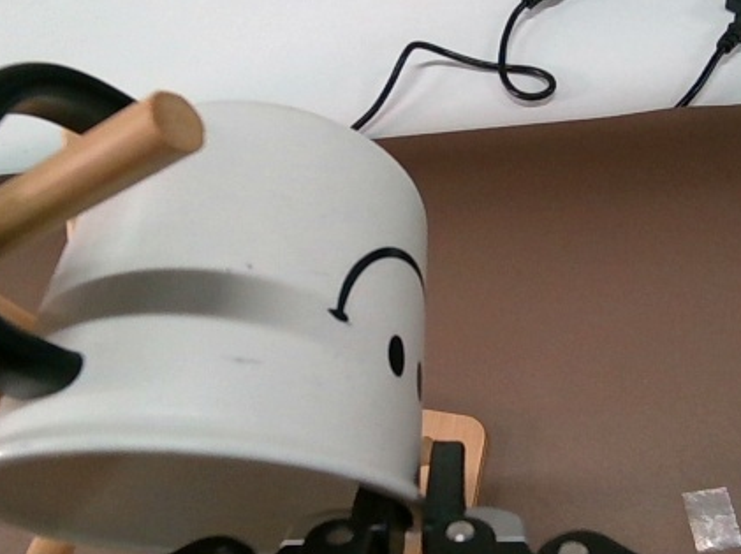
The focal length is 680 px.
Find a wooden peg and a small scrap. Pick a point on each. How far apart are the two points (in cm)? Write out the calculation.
Wooden peg: at (78, 173), depth ≈ 9.9 cm
Small scrap: at (711, 517), depth ≈ 35.7 cm
Difference across the image ≈ 24.8 cm
Depth difference = 35.7 − 9.9 = 25.8 cm
Straight-line distance = √(difference across the image² + depth difference²) = √(24.8² + 25.8²) = 35.8 cm
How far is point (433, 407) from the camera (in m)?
0.414
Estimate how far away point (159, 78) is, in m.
0.620
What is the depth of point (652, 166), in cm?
48.4
